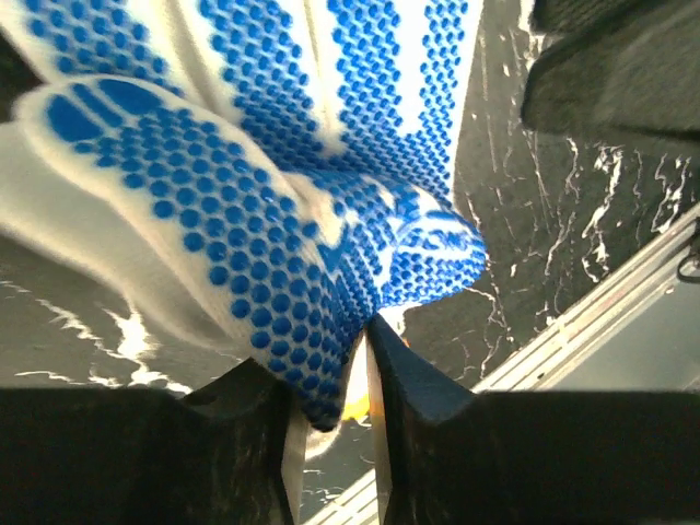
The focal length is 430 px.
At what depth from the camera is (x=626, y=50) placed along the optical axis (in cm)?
5.9

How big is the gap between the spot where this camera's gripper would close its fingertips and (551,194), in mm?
134

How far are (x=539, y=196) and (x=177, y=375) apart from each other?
7.20 inches

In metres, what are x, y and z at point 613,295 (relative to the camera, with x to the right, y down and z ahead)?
(0.207, 0.022, 0.324)

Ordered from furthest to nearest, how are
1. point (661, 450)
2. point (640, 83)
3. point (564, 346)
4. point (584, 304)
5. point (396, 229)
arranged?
point (564, 346)
point (584, 304)
point (396, 229)
point (640, 83)
point (661, 450)

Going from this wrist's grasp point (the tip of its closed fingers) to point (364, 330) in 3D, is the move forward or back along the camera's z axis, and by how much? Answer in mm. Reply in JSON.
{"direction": "back", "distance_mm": 25}

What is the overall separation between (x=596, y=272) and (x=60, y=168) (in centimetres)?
30.9

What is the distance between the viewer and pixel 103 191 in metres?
0.076

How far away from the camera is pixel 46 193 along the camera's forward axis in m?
0.076

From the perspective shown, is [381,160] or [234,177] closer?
[234,177]

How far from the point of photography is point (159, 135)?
3.22 inches

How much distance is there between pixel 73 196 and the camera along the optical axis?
76 millimetres

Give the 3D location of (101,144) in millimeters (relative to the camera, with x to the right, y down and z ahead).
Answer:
(-44, -22, 77)

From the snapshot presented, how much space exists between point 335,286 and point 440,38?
7.8 centimetres

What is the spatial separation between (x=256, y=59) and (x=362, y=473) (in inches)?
10.83

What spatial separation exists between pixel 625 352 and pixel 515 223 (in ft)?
0.966

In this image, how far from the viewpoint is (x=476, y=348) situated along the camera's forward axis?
0.880 feet

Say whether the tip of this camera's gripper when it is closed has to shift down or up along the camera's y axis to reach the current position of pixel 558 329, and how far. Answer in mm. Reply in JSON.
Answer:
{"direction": "down", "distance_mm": 28}

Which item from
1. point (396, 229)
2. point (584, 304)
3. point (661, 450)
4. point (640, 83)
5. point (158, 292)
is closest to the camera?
point (661, 450)

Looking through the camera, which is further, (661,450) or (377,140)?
(377,140)

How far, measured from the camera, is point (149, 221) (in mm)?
76

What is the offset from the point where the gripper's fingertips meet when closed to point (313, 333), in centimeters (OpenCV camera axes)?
(-0.5, -0.5, -5.9)

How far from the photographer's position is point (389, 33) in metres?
0.113

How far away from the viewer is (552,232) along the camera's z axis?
233 millimetres

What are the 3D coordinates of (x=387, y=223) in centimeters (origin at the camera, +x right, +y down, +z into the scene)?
(1.2, -1.2, 11.6)

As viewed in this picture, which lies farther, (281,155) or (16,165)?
(281,155)

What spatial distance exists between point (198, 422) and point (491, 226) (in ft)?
0.613
